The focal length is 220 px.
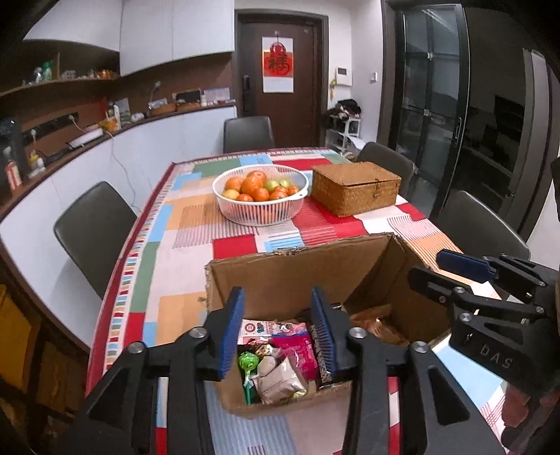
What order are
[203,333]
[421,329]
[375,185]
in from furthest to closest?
1. [375,185]
2. [421,329]
3. [203,333]

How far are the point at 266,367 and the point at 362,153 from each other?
100.9 centimetres

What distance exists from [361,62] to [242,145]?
156.7 centimetres

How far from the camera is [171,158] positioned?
1.681 meters

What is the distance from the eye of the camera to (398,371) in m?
0.066

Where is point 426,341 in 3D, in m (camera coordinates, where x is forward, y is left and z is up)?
(0.197, -0.186, -0.129)

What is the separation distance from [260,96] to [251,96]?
0.323 ft

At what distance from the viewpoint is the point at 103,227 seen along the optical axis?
0.599m

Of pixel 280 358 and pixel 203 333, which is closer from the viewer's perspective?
pixel 203 333

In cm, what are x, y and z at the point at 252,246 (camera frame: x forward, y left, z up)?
(46.5, 5.4, -1.9)

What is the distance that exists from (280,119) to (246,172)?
6.120ft

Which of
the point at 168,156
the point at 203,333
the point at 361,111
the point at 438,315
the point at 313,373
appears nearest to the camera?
the point at 203,333

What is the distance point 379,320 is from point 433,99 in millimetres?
1709

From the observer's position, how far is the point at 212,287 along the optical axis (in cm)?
19.8

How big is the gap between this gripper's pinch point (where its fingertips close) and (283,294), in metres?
0.146

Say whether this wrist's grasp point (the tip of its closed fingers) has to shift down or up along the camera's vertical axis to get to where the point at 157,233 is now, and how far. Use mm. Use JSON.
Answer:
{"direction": "up", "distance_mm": 46}

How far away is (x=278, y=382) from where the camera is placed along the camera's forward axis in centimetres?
20.1

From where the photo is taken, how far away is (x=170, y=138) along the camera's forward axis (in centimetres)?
157.7

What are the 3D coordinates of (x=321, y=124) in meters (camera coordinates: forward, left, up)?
(2.116, -0.490, 1.264)

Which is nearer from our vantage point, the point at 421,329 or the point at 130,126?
the point at 421,329

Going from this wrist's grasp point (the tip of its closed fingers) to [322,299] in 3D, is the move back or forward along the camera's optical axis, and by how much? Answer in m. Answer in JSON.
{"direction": "back", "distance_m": 0.023}

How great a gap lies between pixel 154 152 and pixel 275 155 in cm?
129.9

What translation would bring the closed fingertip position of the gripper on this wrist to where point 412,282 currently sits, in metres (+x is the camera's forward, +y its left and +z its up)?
(0.002, -0.098, 0.003)

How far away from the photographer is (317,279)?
26.7cm

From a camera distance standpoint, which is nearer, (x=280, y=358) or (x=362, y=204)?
(x=280, y=358)

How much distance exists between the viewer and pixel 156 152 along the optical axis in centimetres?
160.9

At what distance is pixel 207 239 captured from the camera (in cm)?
48.7
